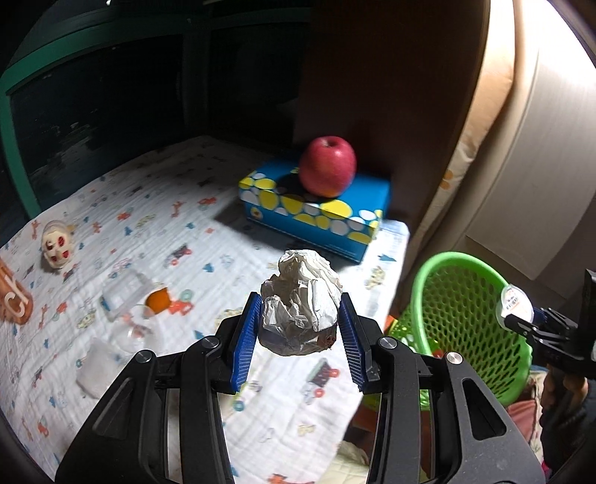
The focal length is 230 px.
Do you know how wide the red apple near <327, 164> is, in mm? 81 mm.
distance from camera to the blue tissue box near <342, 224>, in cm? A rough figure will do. 31 cm.
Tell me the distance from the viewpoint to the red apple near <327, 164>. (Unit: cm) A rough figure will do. 29 cm.
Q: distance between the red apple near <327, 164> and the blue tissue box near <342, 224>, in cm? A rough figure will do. 8 cm.
